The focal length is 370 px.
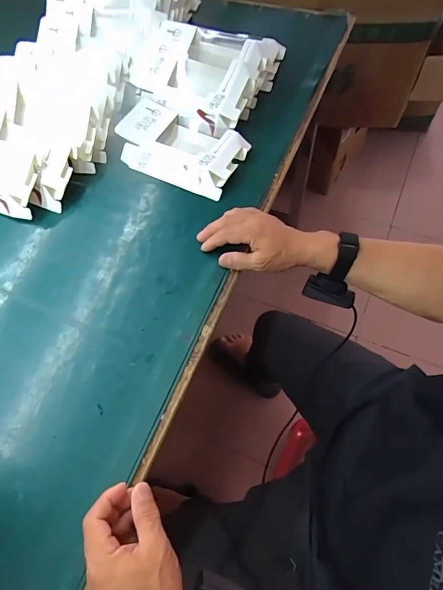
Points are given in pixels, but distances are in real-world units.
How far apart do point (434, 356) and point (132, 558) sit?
1.173m

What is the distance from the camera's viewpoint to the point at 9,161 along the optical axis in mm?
582

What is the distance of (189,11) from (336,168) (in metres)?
0.944

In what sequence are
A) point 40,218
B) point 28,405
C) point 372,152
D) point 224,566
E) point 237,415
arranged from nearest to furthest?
point 28,405 < point 224,566 < point 40,218 < point 237,415 < point 372,152

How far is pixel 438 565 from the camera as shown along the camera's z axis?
0.776 ft

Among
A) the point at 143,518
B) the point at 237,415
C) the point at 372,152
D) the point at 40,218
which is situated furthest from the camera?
the point at 372,152

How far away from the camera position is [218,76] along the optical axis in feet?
2.113

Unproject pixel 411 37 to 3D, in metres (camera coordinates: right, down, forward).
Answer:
(0.517, -0.701, 1.010)

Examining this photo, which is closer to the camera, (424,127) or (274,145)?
(274,145)

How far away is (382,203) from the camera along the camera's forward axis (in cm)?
187.3

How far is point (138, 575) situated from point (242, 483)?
0.829 m

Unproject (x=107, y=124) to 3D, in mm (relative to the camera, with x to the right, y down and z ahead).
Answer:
(-193, -289, 630)

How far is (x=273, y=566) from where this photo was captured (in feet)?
1.679

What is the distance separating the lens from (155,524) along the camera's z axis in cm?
35.5

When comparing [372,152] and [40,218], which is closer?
[40,218]

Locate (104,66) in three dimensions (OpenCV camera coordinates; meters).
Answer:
(-0.202, -0.396, 0.644)

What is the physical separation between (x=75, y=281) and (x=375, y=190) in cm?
165.2

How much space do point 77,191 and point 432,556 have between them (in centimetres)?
63.4

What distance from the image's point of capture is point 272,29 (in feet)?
2.868

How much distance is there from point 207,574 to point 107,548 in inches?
4.35

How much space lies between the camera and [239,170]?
0.600 metres

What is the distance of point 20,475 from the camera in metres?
0.425

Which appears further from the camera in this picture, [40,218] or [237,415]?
[237,415]
